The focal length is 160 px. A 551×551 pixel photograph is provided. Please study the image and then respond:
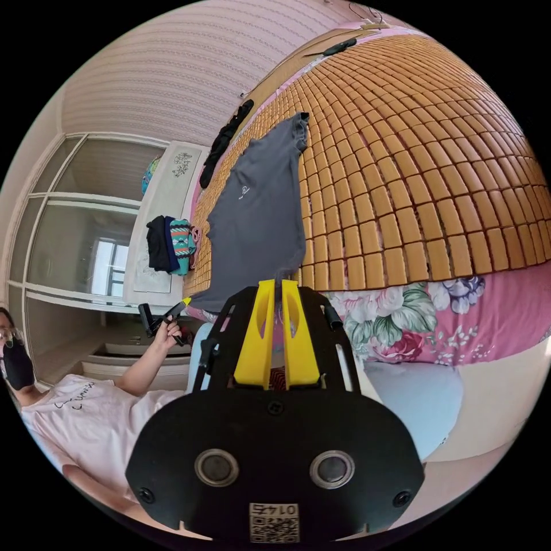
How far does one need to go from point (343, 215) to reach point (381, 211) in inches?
1.97

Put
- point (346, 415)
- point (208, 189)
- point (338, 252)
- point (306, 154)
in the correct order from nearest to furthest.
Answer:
point (346, 415) < point (338, 252) < point (306, 154) < point (208, 189)

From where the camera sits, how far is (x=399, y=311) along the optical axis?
129 millimetres

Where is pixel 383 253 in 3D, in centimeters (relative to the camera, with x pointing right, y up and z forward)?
(11.3, 3.0, 14.3)

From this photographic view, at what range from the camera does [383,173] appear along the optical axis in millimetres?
137

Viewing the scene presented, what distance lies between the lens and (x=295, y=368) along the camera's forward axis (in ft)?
0.202

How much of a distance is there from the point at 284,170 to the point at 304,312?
307 millimetres

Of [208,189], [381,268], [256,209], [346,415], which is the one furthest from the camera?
[208,189]

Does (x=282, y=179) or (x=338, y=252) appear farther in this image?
(x=282, y=179)

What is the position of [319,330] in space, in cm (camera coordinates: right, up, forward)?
(2.3, -2.4, 7.7)

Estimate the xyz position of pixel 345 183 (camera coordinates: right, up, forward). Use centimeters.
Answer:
(9.3, 13.1, 17.9)

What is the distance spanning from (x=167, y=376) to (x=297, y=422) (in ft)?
8.883

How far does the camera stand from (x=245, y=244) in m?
0.367

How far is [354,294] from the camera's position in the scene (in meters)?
0.170

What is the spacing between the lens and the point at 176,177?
1.222m

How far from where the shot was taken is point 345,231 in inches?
7.04

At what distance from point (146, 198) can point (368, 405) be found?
1757 millimetres

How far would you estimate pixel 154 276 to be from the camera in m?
1.089

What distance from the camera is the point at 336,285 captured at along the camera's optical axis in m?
0.185

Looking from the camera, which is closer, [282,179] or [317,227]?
[317,227]

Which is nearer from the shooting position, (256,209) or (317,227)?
(317,227)

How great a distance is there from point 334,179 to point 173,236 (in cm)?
80.5

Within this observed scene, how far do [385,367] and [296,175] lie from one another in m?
0.314
